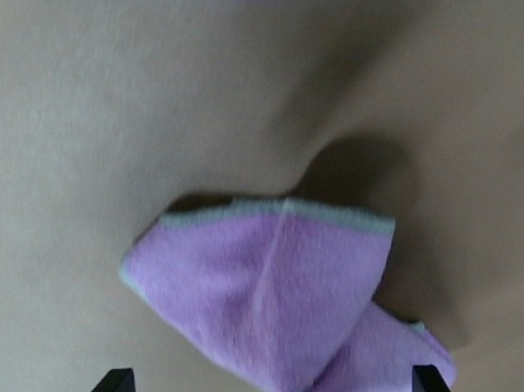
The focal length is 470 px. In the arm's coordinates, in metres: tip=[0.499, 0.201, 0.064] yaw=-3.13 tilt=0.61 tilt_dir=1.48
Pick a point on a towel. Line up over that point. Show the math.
Towel: pixel (268, 283)
Going straight down, the gripper lands at: (284, 293)
Error right in the image ≈ -0.007 m
Error up in the image ≈ -0.003 m
Image right, in the arm's axes = (cos(yaw), sin(yaw)) = (cos(-3.13), sin(-3.13)) = (-1.000, -0.012)
Image up, in the arm's axes = (-sin(yaw), cos(yaw)) = (0.012, -1.000)
Move = error right × image right + error up × image up = -0.007 × (-1.000, -0.012) + (-0.003) × (0.012, -1.000) = (0.007, 0.003) m
Goal = tip + move = (0.499, 0.201) + (0.007, 0.003) = (0.506, 0.204) m
Distance to move = √(0.007² + 0.003²) = 0.008 m
Lined up before the move (within 0.02 m)? 0.008 < 0.02, so yes
